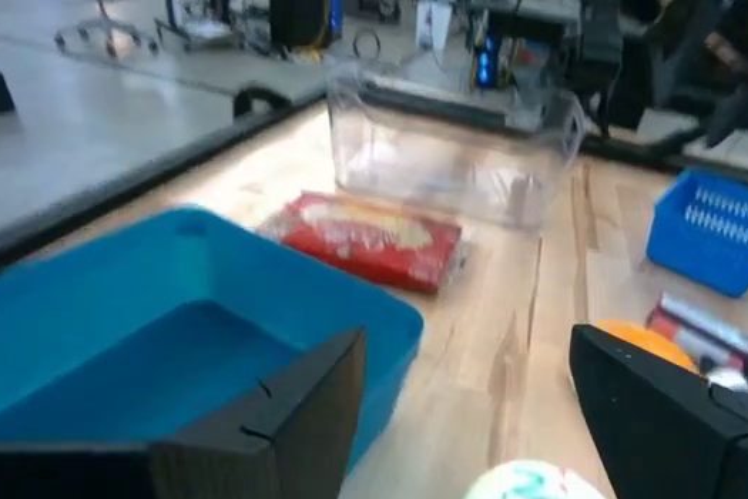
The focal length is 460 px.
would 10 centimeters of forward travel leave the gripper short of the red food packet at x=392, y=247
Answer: yes
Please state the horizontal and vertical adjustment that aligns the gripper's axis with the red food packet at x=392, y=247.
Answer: 4.1 centimeters to the left, 6.1 centimeters down
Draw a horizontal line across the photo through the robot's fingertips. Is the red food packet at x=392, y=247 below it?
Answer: no
